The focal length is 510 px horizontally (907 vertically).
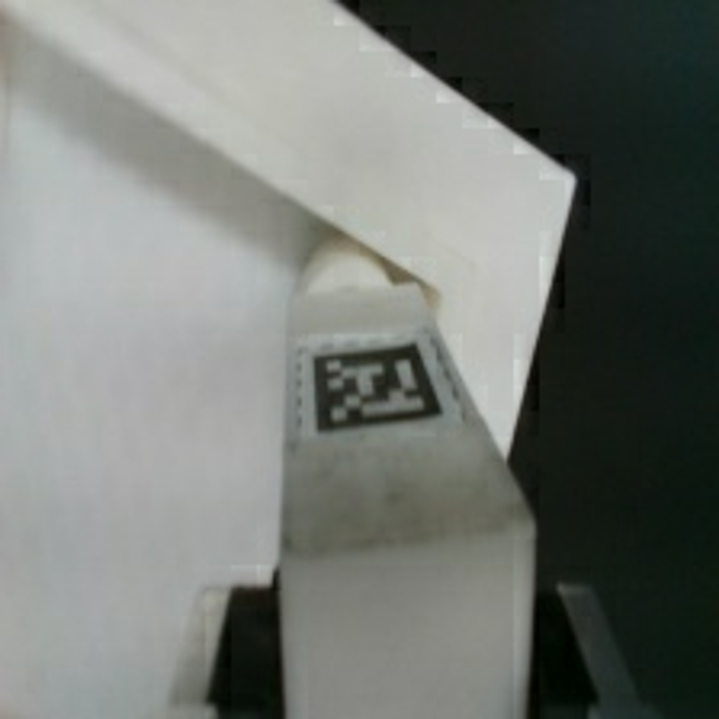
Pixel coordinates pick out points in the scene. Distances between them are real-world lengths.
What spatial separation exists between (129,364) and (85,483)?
2.7 centimetres

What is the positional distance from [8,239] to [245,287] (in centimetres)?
6.7

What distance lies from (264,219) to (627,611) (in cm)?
15.1

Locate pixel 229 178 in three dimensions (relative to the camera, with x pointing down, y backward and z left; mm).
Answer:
(-29, -149, 40)

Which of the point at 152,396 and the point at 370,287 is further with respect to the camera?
the point at 152,396

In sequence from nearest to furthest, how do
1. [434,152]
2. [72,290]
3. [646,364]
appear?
[434,152] < [72,290] < [646,364]

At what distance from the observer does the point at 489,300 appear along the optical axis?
0.445ft

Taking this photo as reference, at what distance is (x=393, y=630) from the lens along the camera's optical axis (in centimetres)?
6.2

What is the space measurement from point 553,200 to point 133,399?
12.7 centimetres

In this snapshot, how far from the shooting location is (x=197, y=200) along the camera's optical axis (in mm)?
150

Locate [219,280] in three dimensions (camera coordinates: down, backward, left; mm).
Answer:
(-12, -154, 44)

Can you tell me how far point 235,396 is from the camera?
0.525 feet

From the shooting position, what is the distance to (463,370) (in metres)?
0.14

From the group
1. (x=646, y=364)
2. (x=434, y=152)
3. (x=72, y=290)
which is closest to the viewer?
(x=434, y=152)

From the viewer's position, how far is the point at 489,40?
152 millimetres

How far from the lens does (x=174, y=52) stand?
12.0 centimetres

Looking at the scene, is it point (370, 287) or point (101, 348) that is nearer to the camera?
point (370, 287)

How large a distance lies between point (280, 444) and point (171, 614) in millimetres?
50

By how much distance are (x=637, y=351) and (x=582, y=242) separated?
3.0 centimetres

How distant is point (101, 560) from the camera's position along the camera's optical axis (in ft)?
0.54

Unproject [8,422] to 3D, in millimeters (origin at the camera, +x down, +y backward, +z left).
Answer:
(12, -155, 109)

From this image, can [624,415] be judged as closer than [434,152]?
No

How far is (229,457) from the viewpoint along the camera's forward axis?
0.535 ft
